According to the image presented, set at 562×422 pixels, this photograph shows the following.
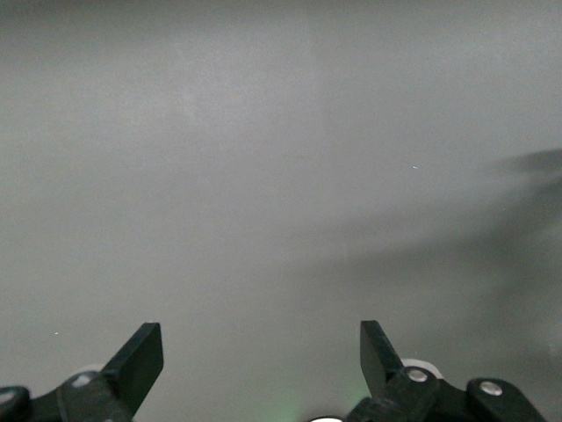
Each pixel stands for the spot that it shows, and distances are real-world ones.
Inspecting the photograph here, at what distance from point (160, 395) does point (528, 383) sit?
712 mm

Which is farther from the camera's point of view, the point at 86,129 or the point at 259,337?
the point at 259,337

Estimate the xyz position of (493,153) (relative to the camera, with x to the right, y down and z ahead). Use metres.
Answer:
(0.351, -0.102, 0.564)

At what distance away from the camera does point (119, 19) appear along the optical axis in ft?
1.749

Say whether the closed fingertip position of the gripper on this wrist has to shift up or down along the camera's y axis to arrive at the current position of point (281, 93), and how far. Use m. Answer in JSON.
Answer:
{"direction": "up", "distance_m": 0.259}

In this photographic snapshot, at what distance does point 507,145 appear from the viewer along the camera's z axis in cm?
56.1

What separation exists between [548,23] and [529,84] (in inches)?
3.53

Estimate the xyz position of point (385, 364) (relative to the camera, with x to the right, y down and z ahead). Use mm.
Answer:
(35, 51, 115)

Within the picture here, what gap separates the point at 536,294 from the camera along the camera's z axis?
24.04 inches

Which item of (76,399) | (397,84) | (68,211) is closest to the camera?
(76,399)

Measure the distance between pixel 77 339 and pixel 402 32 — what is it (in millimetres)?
792

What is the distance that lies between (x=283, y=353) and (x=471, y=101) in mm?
551

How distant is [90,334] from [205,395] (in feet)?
0.820

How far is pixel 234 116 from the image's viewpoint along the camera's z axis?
0.560m

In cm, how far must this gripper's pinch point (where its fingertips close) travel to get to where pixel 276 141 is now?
44.3

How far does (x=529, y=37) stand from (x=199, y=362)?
792 mm

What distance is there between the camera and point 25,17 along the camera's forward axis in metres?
0.534

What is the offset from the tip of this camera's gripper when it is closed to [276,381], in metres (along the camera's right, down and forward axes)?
(-0.004, 0.261, 0.492)

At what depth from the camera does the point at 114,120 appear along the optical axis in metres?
0.564

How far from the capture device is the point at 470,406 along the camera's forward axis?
0.097 metres

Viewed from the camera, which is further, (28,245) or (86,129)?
(28,245)

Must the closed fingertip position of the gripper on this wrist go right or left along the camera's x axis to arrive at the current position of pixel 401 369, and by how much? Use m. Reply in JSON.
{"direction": "right", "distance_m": 0.050}

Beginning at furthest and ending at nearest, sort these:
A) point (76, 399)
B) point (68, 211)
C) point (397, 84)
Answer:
point (68, 211), point (397, 84), point (76, 399)

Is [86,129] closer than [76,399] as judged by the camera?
No

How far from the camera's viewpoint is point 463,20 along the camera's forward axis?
1.723 ft

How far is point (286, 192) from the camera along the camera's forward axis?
58.3 cm

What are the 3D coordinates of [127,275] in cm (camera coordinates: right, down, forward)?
(-28.5, 11.1, 61.8)
